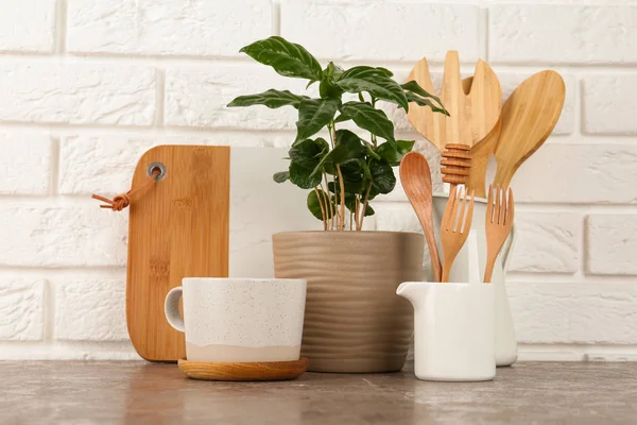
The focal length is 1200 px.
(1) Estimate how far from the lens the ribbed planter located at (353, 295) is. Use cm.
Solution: 99.6 centimetres
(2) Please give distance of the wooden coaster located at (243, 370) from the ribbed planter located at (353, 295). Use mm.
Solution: 119 millimetres
